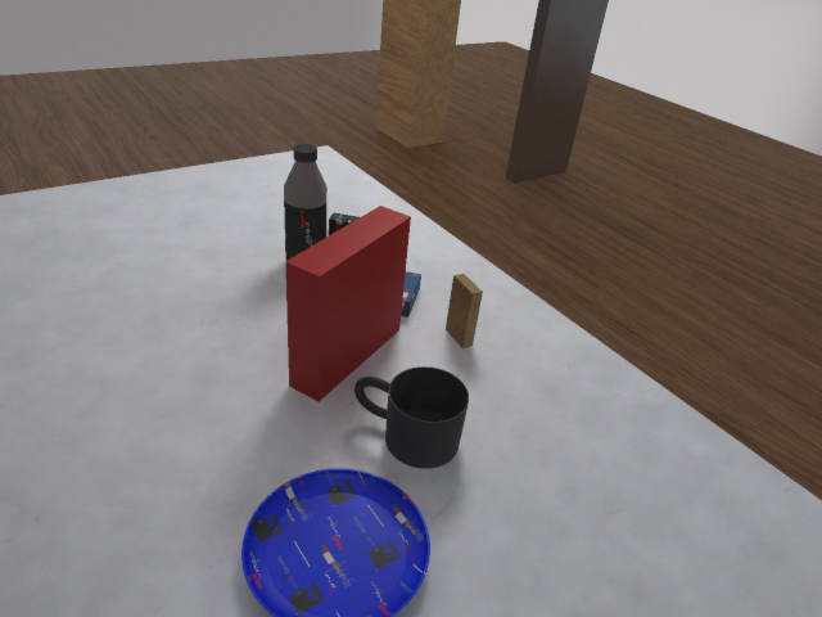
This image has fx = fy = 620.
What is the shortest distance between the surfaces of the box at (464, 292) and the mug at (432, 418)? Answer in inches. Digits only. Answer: 4.8
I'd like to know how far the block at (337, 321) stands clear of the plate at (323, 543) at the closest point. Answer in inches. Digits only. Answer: 4.0
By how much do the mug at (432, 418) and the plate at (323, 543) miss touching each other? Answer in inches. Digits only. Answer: 1.4
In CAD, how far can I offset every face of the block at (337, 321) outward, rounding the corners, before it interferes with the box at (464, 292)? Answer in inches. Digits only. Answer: 2.3
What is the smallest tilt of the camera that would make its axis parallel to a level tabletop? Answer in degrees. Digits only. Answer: 35
